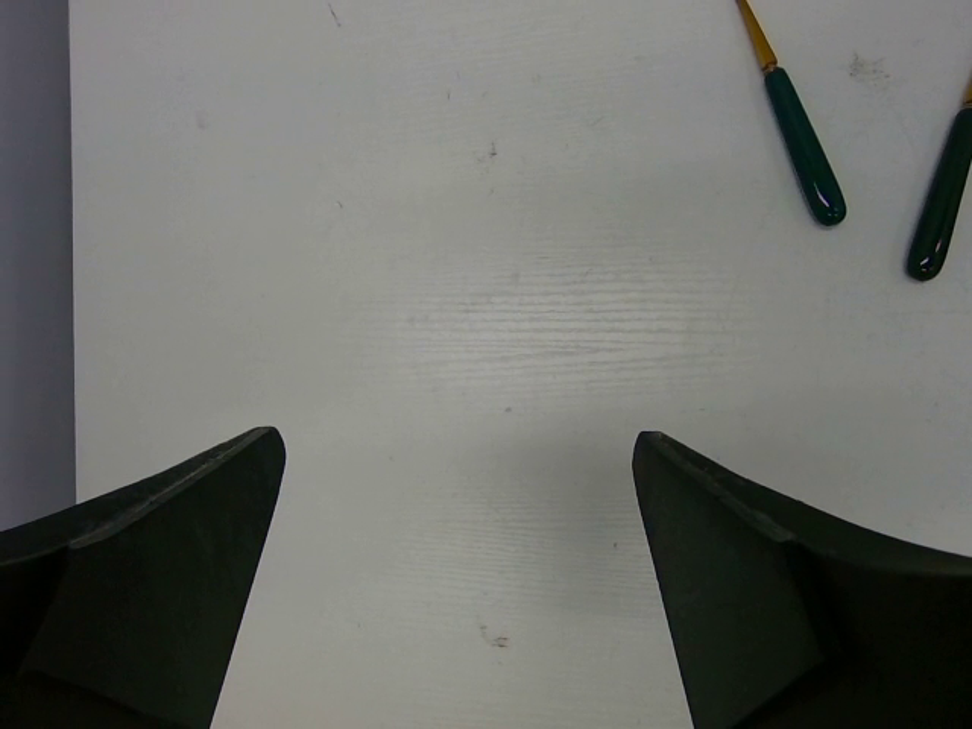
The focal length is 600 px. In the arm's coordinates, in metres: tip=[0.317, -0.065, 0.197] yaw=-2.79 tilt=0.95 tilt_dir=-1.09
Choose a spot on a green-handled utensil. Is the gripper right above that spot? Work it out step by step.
Green-handled utensil: pixel (817, 183)
Going straight down, the gripper lands at: (529, 422)
Error right in the image ≈ 0.145 m
Error up in the image ≈ 0.119 m
Image right, in the arm's axes = (cos(yaw), sin(yaw)) = (cos(-2.79), sin(-2.79)) = (-0.939, -0.344)
Image up, in the arm's axes = (-sin(yaw), cos(yaw)) = (0.344, -0.939)
Move = error right · image right + error up · image up = 0.145 · (-0.939, -0.344) + 0.119 · (0.344, -0.939) = (-0.095, -0.162) m
New position = tip + move = (0.317, -0.065) + (-0.095, -0.162) = (0.222, -0.227) m
Length of the move = √((-0.095)² + (-0.162)²) = 0.188 m
Lined up (within 0.02 m)? 0.188 ≥ 0.02, so no
